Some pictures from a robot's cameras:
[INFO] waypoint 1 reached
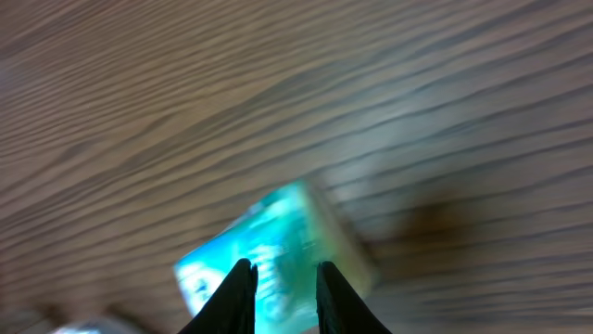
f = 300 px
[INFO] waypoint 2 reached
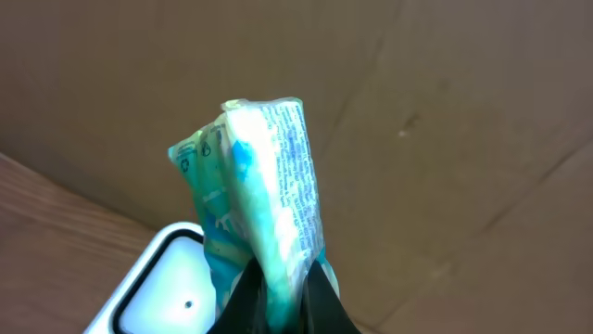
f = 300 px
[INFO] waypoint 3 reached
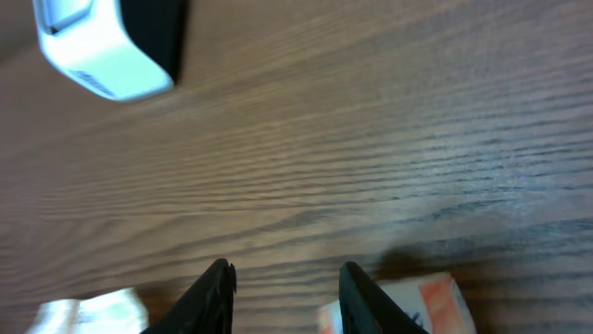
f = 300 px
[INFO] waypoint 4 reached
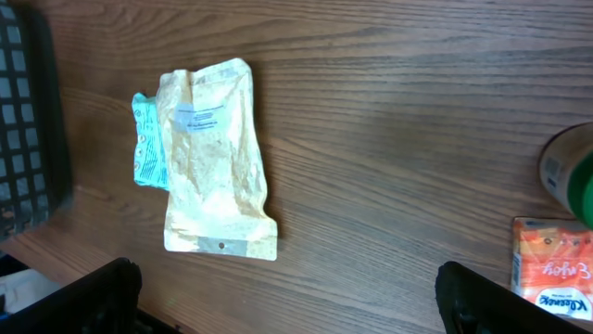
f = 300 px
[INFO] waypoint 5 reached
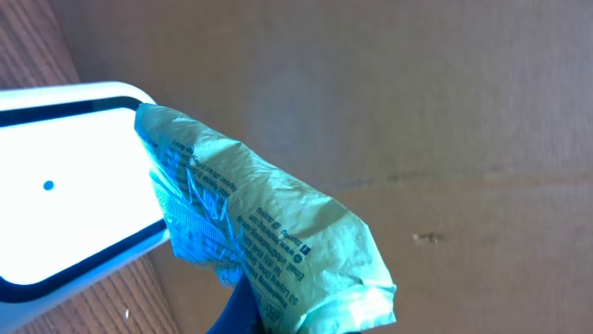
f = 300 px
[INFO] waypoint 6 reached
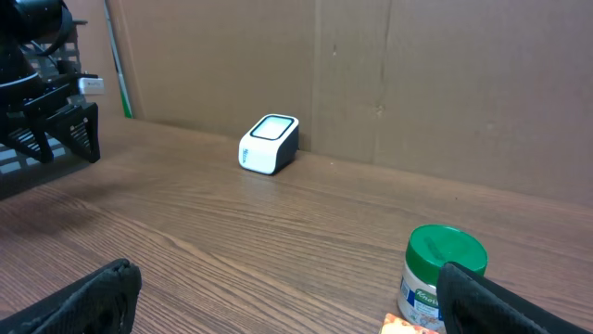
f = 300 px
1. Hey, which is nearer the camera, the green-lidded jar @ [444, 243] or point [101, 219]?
The green-lidded jar @ [444, 243].
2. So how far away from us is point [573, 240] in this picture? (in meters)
0.410 metres.
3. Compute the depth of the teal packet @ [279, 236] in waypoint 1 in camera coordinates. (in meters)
0.124 metres.
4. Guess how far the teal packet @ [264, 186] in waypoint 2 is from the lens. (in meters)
0.078 metres.
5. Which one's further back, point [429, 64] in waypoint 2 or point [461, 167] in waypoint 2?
Point [461, 167] in waypoint 2.
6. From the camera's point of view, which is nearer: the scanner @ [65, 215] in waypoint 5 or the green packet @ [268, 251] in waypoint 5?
The green packet.
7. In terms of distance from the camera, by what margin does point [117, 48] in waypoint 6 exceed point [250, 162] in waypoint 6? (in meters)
0.350 metres.
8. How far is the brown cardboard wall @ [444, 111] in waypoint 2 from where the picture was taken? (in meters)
0.201 metres.
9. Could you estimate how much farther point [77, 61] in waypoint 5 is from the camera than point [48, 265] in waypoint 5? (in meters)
0.099 metres.
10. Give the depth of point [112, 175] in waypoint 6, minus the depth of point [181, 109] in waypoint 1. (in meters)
0.428 metres.
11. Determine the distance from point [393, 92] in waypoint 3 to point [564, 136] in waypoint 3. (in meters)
0.072 metres.
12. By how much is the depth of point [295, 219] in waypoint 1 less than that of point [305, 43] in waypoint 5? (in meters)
0.060 metres.
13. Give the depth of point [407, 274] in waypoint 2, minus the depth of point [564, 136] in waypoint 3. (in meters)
0.174 metres.
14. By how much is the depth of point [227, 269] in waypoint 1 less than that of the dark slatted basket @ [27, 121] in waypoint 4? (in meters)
0.312 metres.
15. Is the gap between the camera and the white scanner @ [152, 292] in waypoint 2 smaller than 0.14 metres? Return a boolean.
False
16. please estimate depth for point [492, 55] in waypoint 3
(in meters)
0.136 metres.
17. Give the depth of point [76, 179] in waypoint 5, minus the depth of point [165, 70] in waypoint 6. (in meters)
-0.747 metres.
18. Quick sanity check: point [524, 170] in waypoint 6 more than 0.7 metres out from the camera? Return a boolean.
False
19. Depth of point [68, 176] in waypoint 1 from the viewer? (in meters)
0.198 metres.
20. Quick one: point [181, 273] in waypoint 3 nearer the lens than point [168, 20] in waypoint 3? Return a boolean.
True
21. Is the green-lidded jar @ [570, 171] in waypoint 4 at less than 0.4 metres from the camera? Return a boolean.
True
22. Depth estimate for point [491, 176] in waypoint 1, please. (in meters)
0.120 metres.
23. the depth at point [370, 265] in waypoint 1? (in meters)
0.133 metres.
